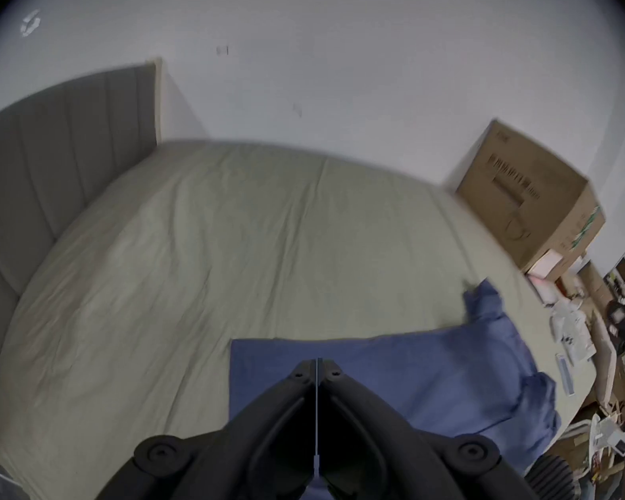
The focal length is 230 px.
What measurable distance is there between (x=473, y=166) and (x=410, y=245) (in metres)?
0.869

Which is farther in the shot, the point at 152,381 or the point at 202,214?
the point at 202,214

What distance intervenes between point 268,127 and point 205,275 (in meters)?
0.741

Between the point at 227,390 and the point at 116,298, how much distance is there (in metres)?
0.233

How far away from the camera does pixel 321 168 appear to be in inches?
29.98

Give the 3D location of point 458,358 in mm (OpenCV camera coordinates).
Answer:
(266, 190, 319)

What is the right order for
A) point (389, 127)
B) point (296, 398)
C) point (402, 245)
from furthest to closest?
point (389, 127) → point (402, 245) → point (296, 398)

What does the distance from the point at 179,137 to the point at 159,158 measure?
246mm

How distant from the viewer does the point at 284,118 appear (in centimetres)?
82.0

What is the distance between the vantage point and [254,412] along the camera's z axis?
0.060 m

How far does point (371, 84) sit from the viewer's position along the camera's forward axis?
73.5cm

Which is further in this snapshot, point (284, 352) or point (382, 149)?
point (382, 149)

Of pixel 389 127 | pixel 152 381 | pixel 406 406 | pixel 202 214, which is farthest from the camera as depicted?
pixel 389 127

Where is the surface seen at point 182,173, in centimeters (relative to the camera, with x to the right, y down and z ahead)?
(-37.6, -22.8, 56.7)

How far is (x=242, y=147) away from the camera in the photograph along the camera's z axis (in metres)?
0.790

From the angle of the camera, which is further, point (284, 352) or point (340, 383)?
point (284, 352)

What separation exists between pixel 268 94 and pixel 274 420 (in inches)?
38.10

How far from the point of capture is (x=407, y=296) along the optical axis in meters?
0.404

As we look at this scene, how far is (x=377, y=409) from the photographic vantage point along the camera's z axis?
59 mm

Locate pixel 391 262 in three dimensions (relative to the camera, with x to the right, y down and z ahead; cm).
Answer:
(16.9, 2.5, 46.7)

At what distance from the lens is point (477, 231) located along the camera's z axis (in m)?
0.763

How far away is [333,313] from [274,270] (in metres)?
0.124

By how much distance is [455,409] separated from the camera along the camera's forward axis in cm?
24.7
